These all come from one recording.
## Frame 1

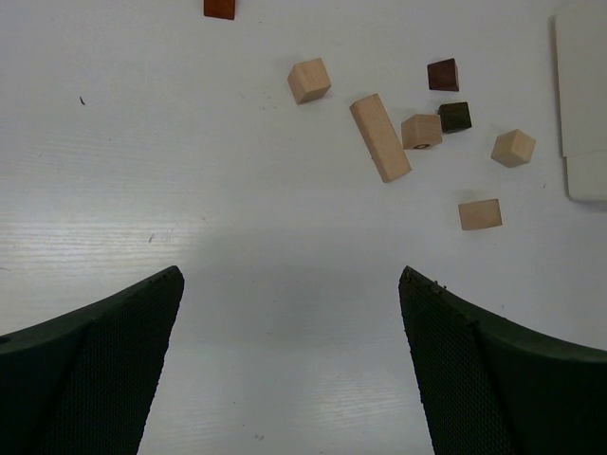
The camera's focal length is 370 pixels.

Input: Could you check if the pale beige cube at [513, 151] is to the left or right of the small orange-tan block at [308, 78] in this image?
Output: right
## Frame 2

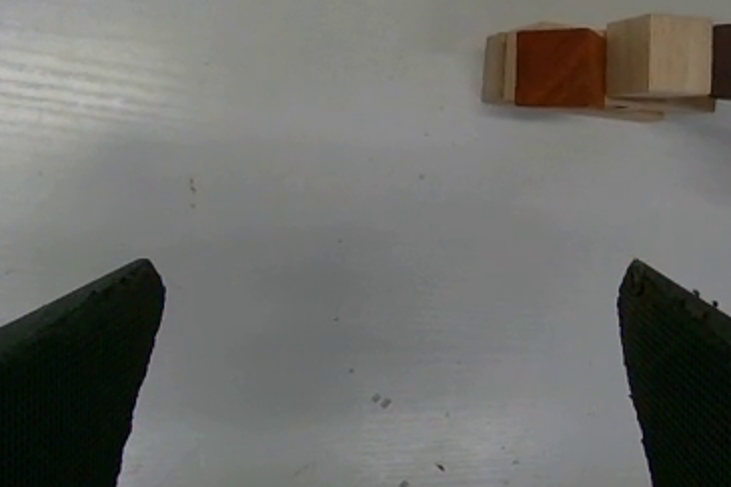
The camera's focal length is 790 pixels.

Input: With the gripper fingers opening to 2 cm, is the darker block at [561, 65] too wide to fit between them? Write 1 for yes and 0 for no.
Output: 1
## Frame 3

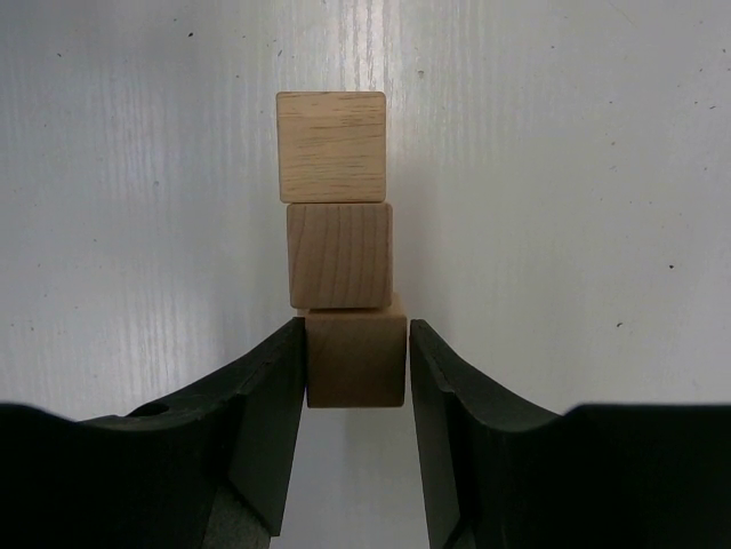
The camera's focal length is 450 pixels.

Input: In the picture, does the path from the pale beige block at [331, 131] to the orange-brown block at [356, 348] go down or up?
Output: down
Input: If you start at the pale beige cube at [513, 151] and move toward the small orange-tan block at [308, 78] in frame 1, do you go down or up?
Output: up
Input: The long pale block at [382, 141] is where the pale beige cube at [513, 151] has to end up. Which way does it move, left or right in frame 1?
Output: left
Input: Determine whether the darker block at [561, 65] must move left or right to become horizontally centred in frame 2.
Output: left
